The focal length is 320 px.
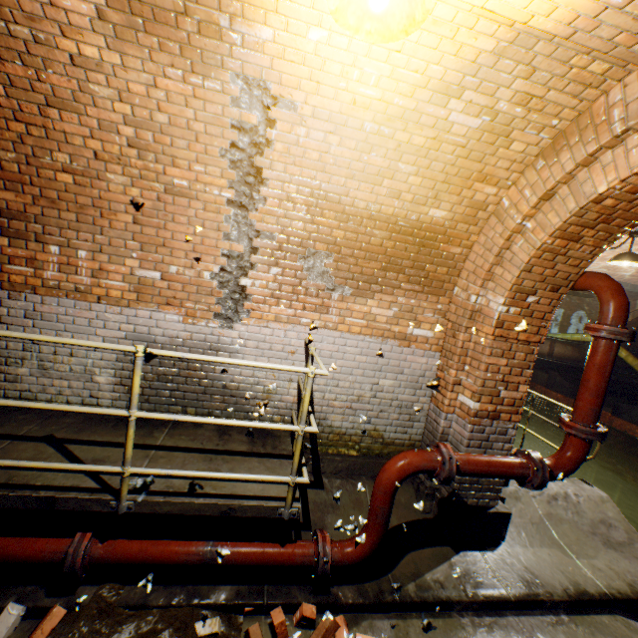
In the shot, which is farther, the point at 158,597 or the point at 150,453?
the point at 150,453

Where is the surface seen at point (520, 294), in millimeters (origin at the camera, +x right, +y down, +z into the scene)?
(2204, -267, 3482)

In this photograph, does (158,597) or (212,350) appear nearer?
(158,597)

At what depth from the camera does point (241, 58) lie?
249 cm

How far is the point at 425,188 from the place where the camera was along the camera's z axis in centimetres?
339

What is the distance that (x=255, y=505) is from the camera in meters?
2.71

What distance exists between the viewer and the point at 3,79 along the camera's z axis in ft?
8.70

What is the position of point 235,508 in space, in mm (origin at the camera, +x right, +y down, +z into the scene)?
(-702, 1601, 2689)

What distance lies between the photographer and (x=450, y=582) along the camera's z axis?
10.8ft

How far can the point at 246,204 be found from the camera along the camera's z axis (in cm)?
342

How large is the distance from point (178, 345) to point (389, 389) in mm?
2720

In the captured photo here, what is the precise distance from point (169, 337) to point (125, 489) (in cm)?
168

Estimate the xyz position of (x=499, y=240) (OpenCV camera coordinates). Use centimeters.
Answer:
(196, -85, 346)

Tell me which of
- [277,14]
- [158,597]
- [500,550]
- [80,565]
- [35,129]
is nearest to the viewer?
[277,14]

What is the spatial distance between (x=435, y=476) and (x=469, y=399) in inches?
47.8

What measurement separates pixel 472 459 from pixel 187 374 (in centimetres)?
321

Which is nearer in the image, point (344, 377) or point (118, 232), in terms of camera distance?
point (118, 232)

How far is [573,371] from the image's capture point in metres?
17.4

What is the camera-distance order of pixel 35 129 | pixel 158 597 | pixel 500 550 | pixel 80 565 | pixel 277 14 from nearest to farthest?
pixel 277 14 → pixel 80 565 → pixel 158 597 → pixel 35 129 → pixel 500 550

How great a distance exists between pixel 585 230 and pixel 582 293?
1706 cm

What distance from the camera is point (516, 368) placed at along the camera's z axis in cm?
375

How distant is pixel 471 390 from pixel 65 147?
4948 millimetres

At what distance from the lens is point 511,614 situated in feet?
10.5
